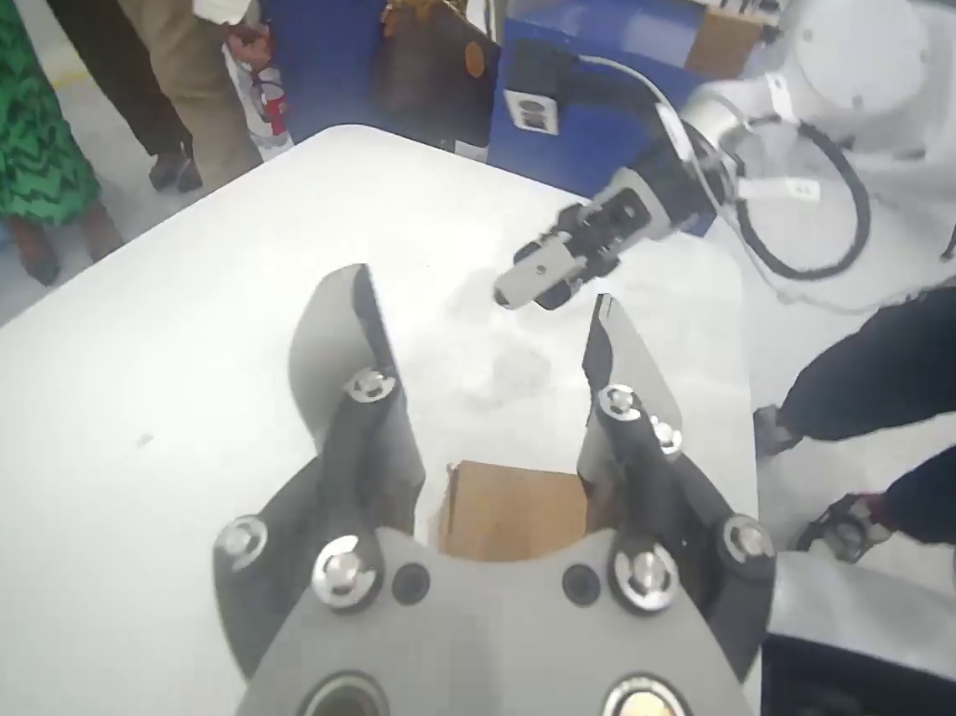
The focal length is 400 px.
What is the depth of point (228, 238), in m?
0.398
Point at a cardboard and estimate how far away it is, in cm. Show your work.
Pixel: (726, 38)
Edges: (696, 33), (749, 55)
Apparent span = sqrt((749 - 696)^2 + (55 - 33)^2) = 57 px
Actual span: about 8.0 cm
Distance = focal length * actual span / apparent span = 400 * 8.0 / 57 = 56.1 cm
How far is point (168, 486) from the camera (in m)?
0.244
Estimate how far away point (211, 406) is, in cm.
28.4
